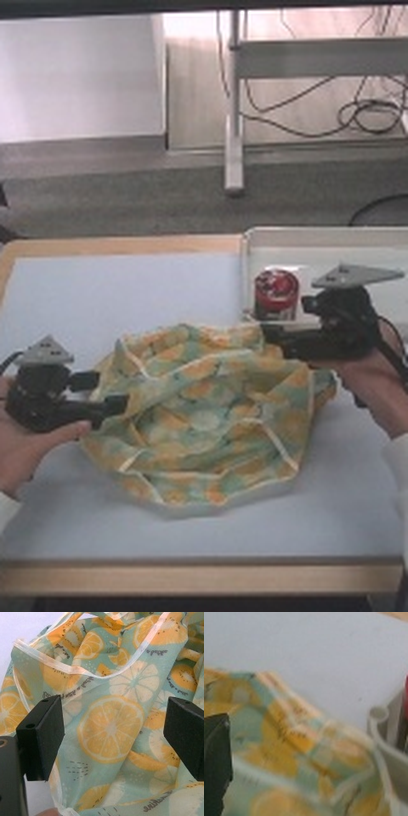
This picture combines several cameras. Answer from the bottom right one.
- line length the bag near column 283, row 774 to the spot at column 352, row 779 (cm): 5
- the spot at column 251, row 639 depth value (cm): 38
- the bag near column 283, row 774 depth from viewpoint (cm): 22
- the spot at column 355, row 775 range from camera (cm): 21
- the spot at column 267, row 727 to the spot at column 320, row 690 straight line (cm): 8
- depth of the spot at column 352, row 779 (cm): 21
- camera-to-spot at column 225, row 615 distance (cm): 42
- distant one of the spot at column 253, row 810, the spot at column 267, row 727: spot at column 267, row 727
